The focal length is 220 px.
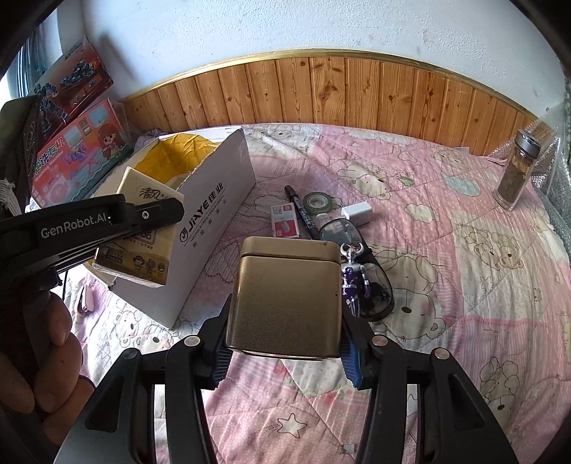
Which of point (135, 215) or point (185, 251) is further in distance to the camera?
point (185, 251)

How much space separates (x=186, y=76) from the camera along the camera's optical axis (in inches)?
19.83

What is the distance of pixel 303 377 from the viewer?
19.8 centimetres

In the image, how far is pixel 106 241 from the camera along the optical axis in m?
0.08

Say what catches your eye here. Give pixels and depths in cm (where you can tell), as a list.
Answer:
- gold rectangular lidded metal tin (286, 300): 8.4 cm
- silver lid (527, 143)

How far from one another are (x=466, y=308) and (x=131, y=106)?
1.16 metres

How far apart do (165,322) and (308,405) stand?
19.3 cm

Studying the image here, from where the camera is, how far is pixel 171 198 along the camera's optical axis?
0.14 meters

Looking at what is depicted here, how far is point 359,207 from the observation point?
304 millimetres

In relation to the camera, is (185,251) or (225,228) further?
(225,228)

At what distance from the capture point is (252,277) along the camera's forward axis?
0.293ft

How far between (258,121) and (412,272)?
1.955 feet

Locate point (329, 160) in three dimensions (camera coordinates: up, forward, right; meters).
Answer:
(0.170, 0.432, 0.092)

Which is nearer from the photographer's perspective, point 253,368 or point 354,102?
point 253,368

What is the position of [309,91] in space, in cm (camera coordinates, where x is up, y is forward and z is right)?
(40.7, 49.4, 6.7)

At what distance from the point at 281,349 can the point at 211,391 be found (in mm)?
186

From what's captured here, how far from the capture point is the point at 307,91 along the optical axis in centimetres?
49.4

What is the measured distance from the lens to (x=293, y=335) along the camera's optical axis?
3.06 inches
